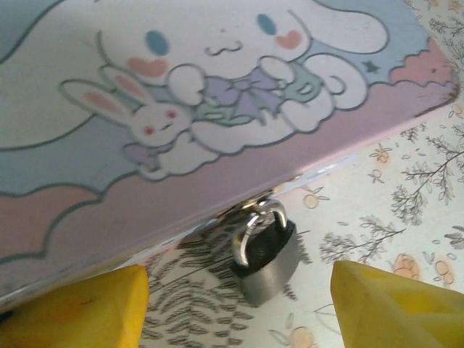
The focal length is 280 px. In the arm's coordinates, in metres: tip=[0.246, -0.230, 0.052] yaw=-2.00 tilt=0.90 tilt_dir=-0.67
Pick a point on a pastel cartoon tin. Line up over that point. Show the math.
Pastel cartoon tin: pixel (218, 109)
Where the gripper would land: (215, 283)
Offset right in the image ≈ -0.016 m
Offset up in the image ≈ 0.041 m
Image right, in the arm's axes = (cos(yaw), sin(yaw)) = (cos(-2.00), sin(-2.00)) = (-0.416, -0.909)
Image up, in the arm's axes = (-sin(yaw), cos(yaw)) = (0.909, -0.416)
Move = offset right * image right + offset up * image up = -0.016 * (-0.416, -0.909) + 0.041 * (0.909, -0.416) = (0.044, -0.003) m
New position = tip + move = (0.246, -0.230) + (0.044, -0.003) = (0.290, -0.233) m
Length of the move = sqrt(0.044^2 + (-0.003)^2) = 0.044 m
Lined up already (within 0.02 m)? 0.044 >= 0.02, so no
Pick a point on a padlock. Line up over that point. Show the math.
Padlock: pixel (267, 262)
Where the gripper would land: (215, 283)
Offset right in the image ≈ 0.018 m
Offset up in the image ≈ 0.008 m
Image right, in the arm's axes = (cos(yaw), sin(yaw)) = (cos(-2.00), sin(-2.00)) = (-0.416, -0.909)
Image up, in the arm's axes = (-sin(yaw), cos(yaw)) = (0.909, -0.416)
Move = offset right * image right + offset up * image up = 0.018 * (-0.416, -0.909) + 0.008 * (0.909, -0.416) = (0.000, -0.020) m
New position = tip + move = (0.246, -0.230) + (0.000, -0.020) = (0.246, -0.250) m
Length of the move = sqrt(0.000^2 + (-0.020)^2) = 0.02000 m
Lined up already (within 0.02 m)? 0.02000 >= 0.02, so no
